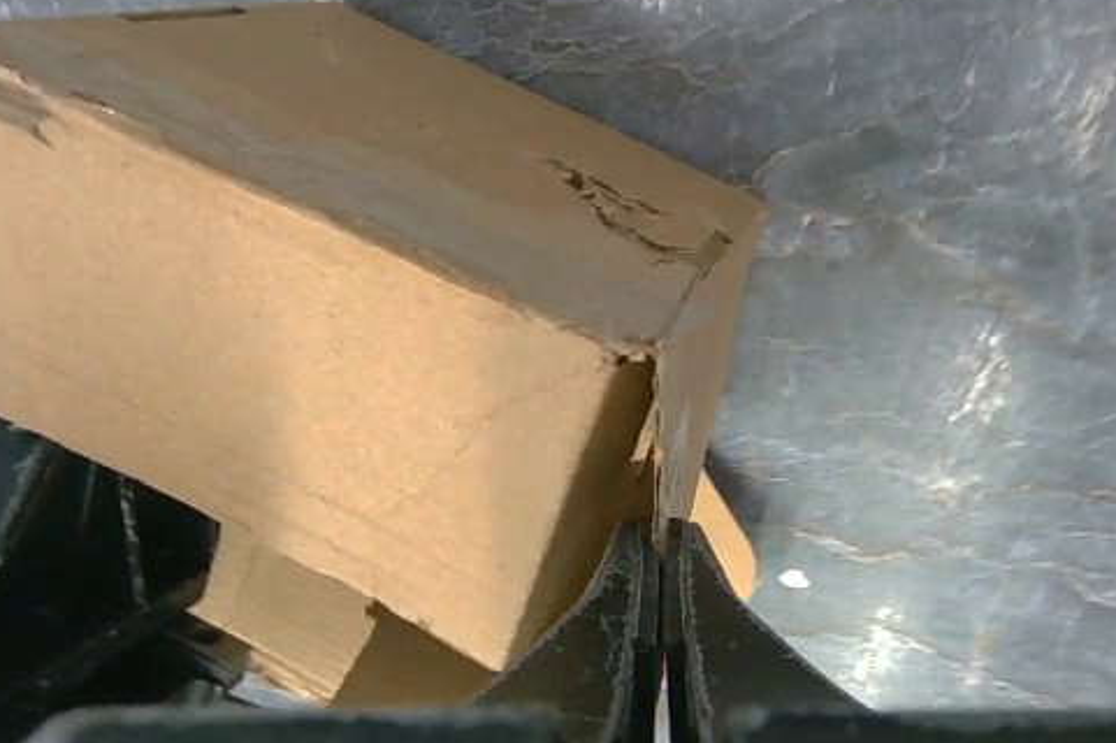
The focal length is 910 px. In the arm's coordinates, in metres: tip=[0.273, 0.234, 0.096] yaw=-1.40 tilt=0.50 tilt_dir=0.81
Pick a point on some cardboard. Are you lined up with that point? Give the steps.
Cardboard: at (288, 265)
Going straight down, the gripper lands at: (768, 349)
Offset right in the picture ≈ -0.044 m
Offset up in the picture ≈ 0.049 m
Picture right, in the arm's axes = (cos(yaw), sin(yaw)) = (cos(-1.40), sin(-1.40)) = (0.170, -0.985)
Picture up, in the arm's axes = (-sin(yaw), cos(yaw)) = (0.985, 0.170)
Move = offset right × picture right + offset up × picture up = -0.044 × (0.170, -0.985) + 0.049 × (0.985, 0.170) = (0.041, 0.052) m
Target = tip + move = (0.273, 0.234) + (0.041, 0.052) = (0.314, 0.286) m
Distance to move = √(0.041² + 0.052²) = 0.066 m
Lined up (within 0.02 m)? 0.066 ≥ 0.02, so no
